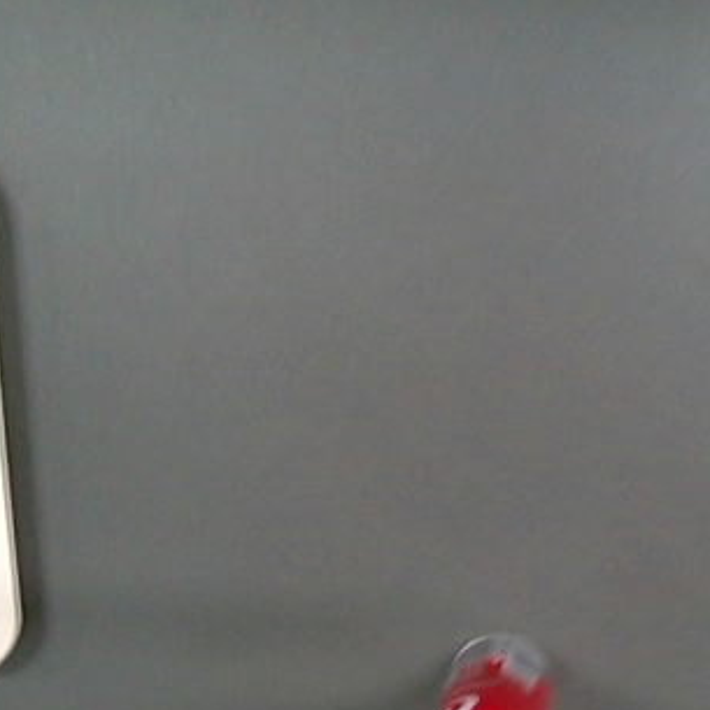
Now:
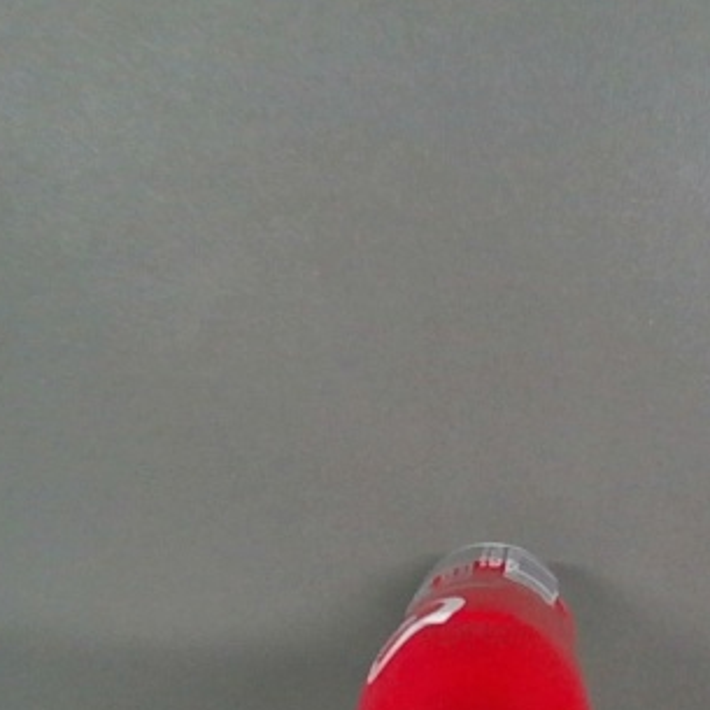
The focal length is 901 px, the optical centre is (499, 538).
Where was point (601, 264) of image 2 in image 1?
[548, 418]
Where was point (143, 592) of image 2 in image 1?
[230, 658]
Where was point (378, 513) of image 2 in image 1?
[395, 598]
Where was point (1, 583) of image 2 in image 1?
[129, 654]
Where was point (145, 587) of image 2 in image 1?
[231, 654]
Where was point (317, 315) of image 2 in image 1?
[346, 461]
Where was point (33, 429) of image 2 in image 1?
[147, 546]
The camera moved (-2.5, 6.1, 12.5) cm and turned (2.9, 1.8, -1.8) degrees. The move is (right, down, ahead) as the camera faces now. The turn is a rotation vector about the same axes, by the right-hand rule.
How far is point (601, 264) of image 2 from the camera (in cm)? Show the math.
In image 1: (548, 418)
Lens distortion: small
Corrected for the turn = (548, 418) rotated by (-2.9, -1.8, 1.8) degrees = (522, 465)
Disparity in y = 465 - 264 = 201 px
Pixels from centre = 465 - 538 = -73 px
Depth = (focal length * move down - pixels from centre * move ahead) / disparity = (901 * 6.1 - (-73) * 12.5) / 201 = (5496.1 - (-912.5)) / 201 = 6408.6 / 201 = 31.9 cm
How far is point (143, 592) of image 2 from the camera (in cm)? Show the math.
In image 1: (230, 658)
Lens distortion: small
Corrected for the turn = (230, 658) rotated by (-2.9, -1.8, 1.8) degrees = (192, 697)
Disparity in y = 697 - 592 = 105 px
Pixels from centre = 697 - 538 = 159 px
Depth = (focal length * move down - pixels from centre * move ahead) / disparity = (901 * 6.1 - 159 * 12.5) / 105 = (5496.1 - 1987.5) / 105 = 3508.6 / 105 = 33.4 cm
